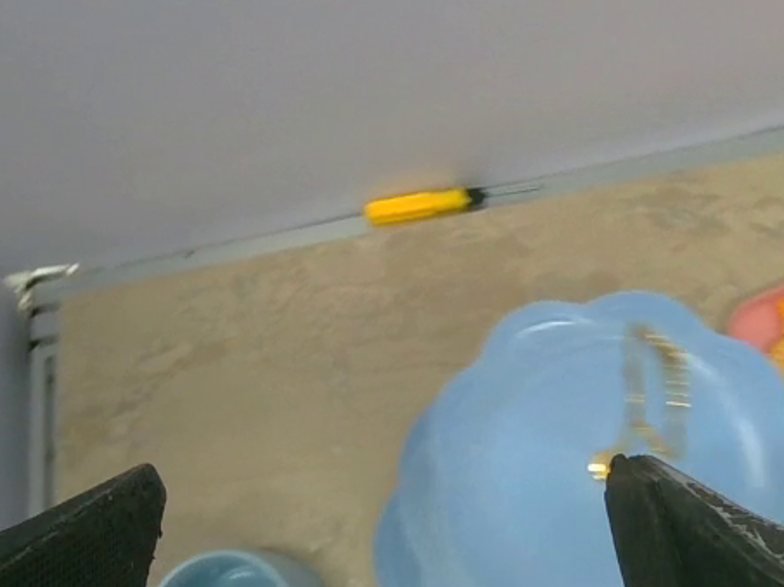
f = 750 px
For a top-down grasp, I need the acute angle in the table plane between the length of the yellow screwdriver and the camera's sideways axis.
7°

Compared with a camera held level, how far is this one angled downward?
62°

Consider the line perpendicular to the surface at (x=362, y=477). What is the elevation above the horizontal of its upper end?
90°

